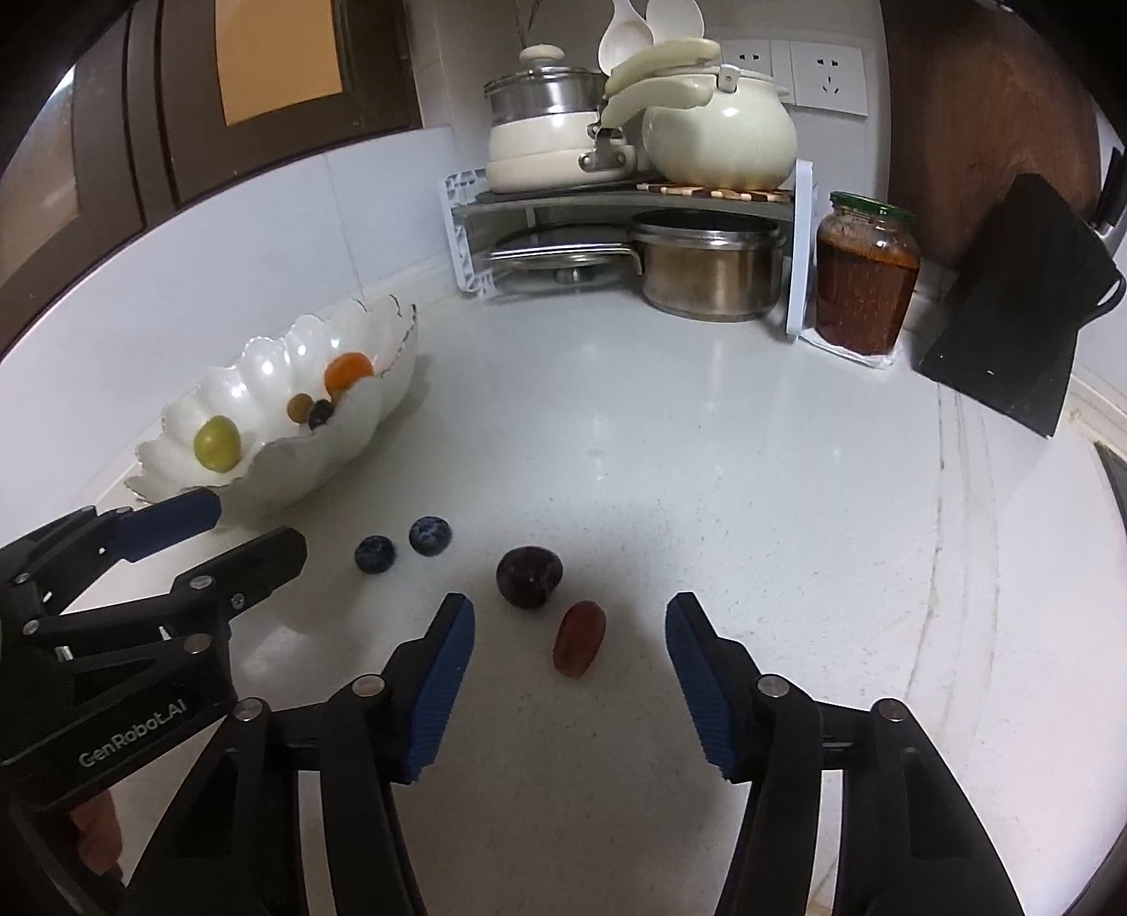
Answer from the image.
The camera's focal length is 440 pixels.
Input: Do you know how wide the red oblong fruit @ 581,634 is (centimeters)?
Output: 1.8 cm
Input: Find the true width of the dark purple fruit @ 530,573. (Unit: centimeters)
Output: 2.6 cm
Input: Compute the depth of the steel pot @ 710,265 in camera coordinates. (Unit: centimeters)
Output: 34.8 cm
Input: So which is further, the white scalloped bowl or the red oblong fruit @ 581,634?
Output: the white scalloped bowl
